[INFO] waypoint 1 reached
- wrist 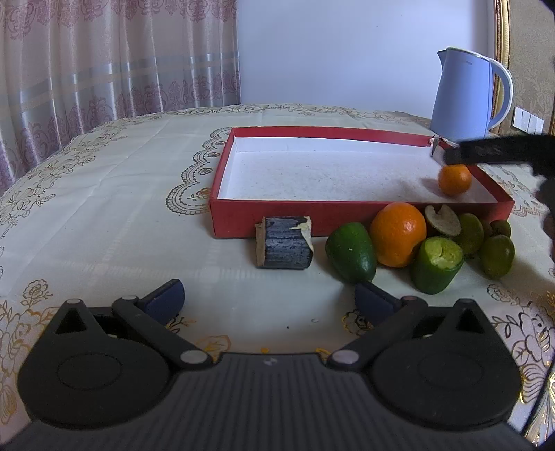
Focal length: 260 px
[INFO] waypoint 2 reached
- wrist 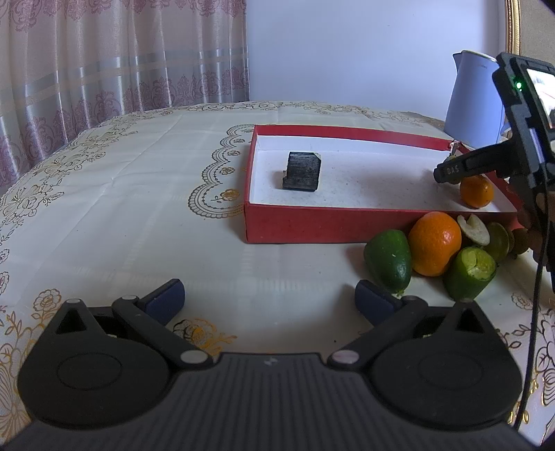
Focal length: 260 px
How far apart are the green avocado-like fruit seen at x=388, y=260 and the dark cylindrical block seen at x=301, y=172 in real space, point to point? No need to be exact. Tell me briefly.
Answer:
roughly 0.12 metres
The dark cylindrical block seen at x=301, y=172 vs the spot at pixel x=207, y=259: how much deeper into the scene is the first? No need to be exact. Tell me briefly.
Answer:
0.05 metres.
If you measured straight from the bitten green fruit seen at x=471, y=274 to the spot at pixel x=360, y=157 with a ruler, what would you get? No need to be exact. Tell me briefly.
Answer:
Around 0.22 metres, point to point.
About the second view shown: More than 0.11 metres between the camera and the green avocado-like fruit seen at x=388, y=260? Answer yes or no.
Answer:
Yes
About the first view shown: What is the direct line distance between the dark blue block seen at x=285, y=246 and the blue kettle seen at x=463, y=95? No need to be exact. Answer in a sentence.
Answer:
It comes to 0.57 metres.
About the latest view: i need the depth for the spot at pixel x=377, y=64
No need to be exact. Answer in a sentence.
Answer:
The spot at pixel x=377, y=64 sits about 0.92 metres away.
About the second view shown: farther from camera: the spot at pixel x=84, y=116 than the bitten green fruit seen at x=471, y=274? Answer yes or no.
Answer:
Yes
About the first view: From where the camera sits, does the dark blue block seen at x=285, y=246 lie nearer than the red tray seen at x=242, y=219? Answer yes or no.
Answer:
Yes
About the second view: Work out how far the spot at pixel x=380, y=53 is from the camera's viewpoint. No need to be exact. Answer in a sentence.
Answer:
It's 0.88 metres away.
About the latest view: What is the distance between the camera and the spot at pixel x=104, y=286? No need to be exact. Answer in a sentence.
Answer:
The spot at pixel x=104, y=286 sits about 0.15 metres away.
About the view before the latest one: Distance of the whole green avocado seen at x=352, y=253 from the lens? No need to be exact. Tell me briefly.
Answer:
0.15 metres.
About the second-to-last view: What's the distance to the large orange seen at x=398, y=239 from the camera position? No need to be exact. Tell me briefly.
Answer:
Around 0.15 metres.
